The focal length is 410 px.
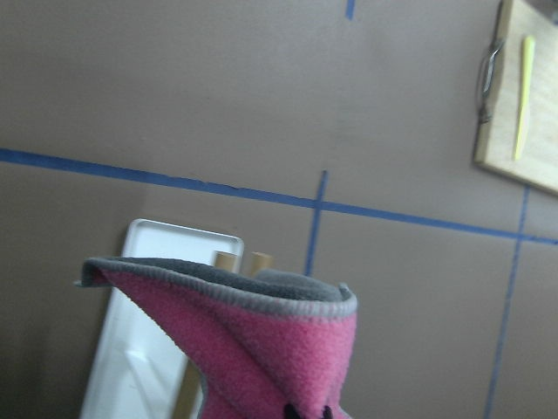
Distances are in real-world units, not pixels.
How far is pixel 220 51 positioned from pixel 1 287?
29.0cm

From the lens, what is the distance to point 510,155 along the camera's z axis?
651 mm

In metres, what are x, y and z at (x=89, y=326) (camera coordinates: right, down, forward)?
(-0.175, 0.106, 0.372)

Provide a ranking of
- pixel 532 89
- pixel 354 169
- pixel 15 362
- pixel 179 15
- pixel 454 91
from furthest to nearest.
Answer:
1. pixel 532 89
2. pixel 454 91
3. pixel 354 169
4. pixel 179 15
5. pixel 15 362

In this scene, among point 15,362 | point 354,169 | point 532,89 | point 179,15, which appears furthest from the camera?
point 532,89

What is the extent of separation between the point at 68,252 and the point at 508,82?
64.9 cm

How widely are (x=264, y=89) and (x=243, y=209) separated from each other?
0.430 feet

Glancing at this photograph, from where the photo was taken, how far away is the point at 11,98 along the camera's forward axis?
1.063 feet

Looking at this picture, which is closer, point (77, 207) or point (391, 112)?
point (77, 207)

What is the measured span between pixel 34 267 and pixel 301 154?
289 millimetres

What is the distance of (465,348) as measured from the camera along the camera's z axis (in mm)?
679

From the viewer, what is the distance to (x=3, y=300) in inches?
13.26

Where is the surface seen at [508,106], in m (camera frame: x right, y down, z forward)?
(0.359, -0.165, 0.633)

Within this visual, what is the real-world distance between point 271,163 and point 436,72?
293 millimetres

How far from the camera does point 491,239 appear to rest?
2.218 feet

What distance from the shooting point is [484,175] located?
644 mm

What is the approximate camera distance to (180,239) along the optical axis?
16.02 inches

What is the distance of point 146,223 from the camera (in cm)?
38.8

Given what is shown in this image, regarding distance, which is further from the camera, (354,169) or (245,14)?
(354,169)

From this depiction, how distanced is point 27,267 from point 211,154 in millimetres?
193

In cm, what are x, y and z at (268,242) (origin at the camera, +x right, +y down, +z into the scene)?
(-1.2, 3.5, 46.4)

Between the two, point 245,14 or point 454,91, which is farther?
point 454,91

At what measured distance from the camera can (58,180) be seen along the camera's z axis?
0.348 meters
